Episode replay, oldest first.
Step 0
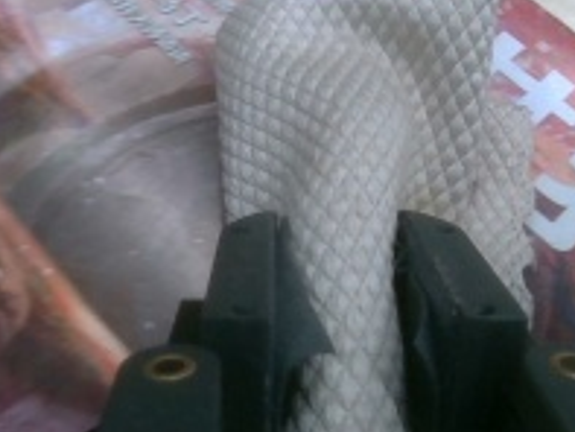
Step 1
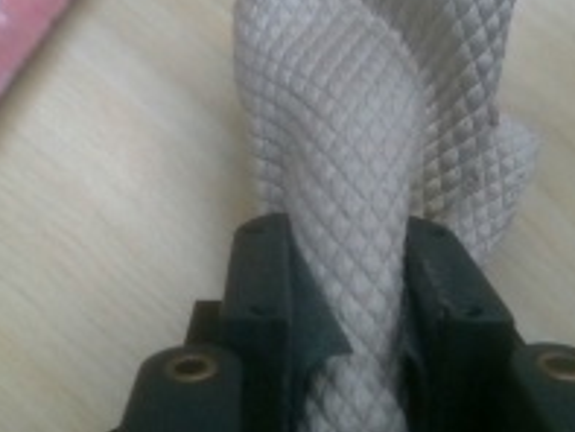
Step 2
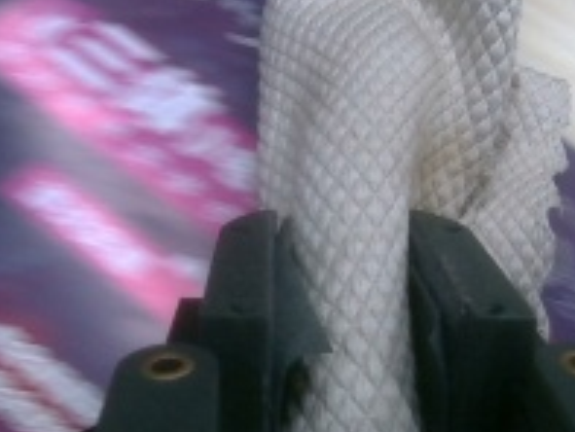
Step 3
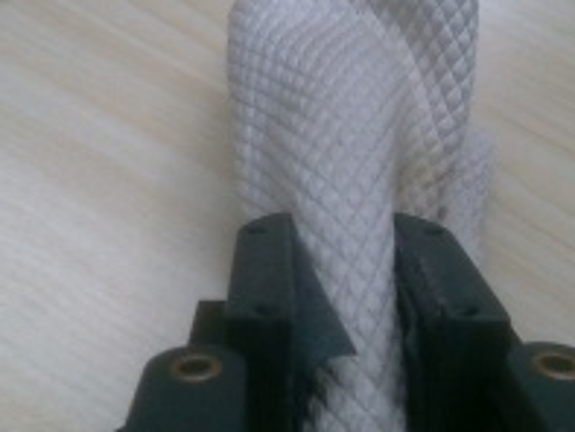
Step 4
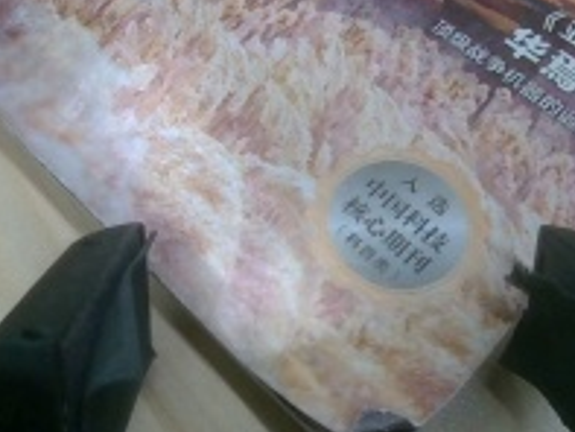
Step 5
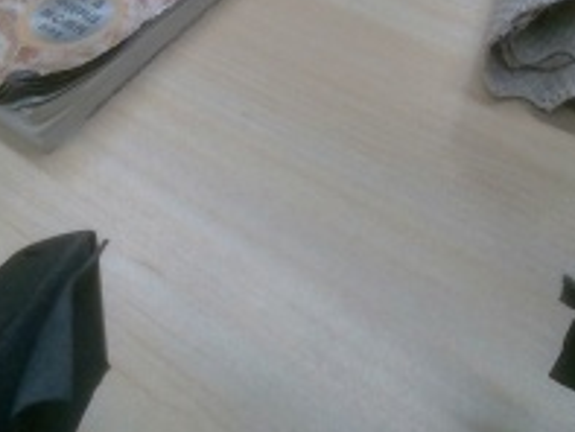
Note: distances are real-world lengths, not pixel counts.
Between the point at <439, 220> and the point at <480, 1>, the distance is 0.076 meters.
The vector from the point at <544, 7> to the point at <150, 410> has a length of 0.124 meters.
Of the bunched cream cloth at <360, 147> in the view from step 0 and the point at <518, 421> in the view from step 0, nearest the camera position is the point at <518, 421> in the view from step 0.
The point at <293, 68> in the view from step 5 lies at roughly 0.172 meters from the camera.
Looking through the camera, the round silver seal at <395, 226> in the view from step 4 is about 0.096 meters away.
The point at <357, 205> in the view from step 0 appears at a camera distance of 0.092 meters.
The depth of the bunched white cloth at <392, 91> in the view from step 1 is 0.097 meters.
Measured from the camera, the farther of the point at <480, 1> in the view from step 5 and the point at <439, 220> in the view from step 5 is the point at <480, 1> in the view from step 5.
